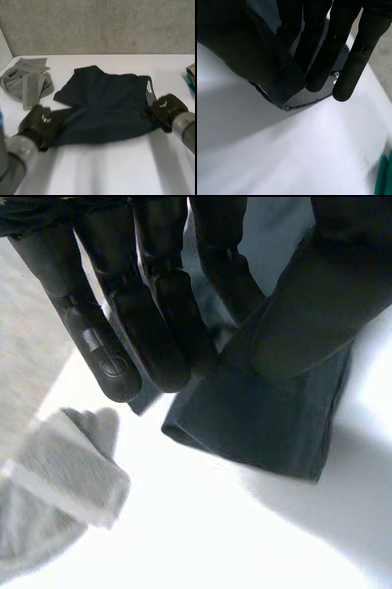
**I need the actual distance from point 2,286 to point 74,419, not the on-screen one. Round it.**
0.39 meters

**From where this photo was taken, how far away is point 2,286? Round it.**
0.64 meters

**From where this photo was taken, how far away is point 110,465? Round it.**
0.38 meters

**Tell me how far into the scene point 382,370 sits, measured from the camera. Round it.**
0.23 meters

